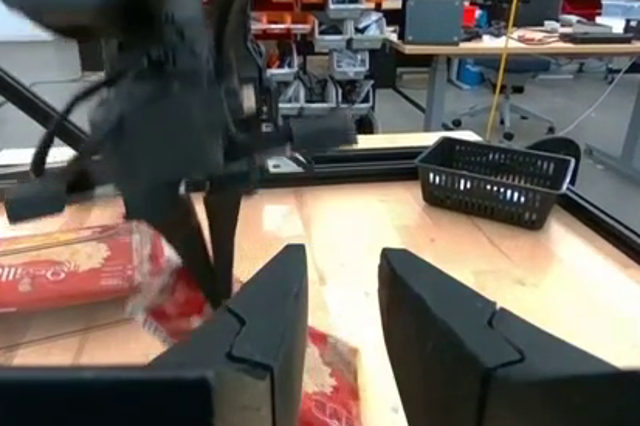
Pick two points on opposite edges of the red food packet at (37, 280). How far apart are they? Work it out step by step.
Actual size ≈ 5.5 cm
Edges: (33, 236), (41, 308)
Size in pixels = √((41 - 33)² + (308 - 236)²) = 72 px
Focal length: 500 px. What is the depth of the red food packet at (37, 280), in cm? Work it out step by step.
Distance from the camera = focal length × actual size / size in pixels = 500 × 5.5 / 72 = 38.2 cm
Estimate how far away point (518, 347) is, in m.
0.062
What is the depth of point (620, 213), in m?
2.354
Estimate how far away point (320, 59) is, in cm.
225.0
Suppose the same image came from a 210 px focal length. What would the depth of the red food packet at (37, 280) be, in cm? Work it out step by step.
Distance from the camera = focal length × actual size / size in pixels = 210 × 5.5 / 72 = 16.0 cm
